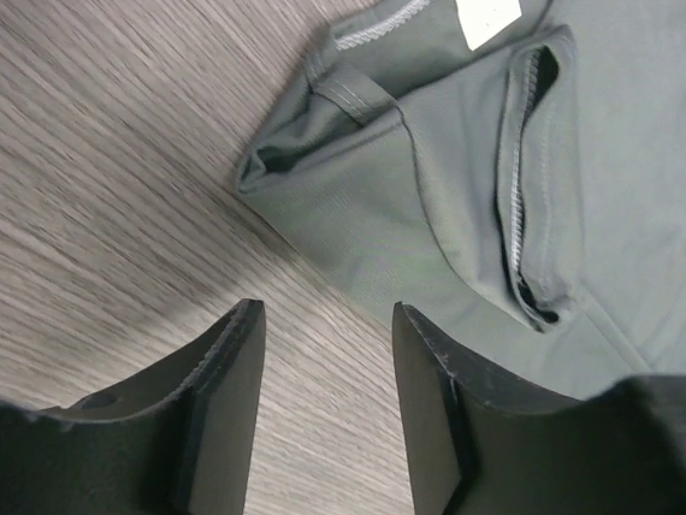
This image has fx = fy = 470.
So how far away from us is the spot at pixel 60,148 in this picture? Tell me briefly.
Around 12.5cm.

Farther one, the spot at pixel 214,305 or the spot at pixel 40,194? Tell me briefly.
The spot at pixel 214,305 is farther.

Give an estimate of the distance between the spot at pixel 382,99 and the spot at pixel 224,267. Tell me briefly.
About 7.5cm.

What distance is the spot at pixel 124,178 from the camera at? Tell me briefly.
The depth is 13.5cm.

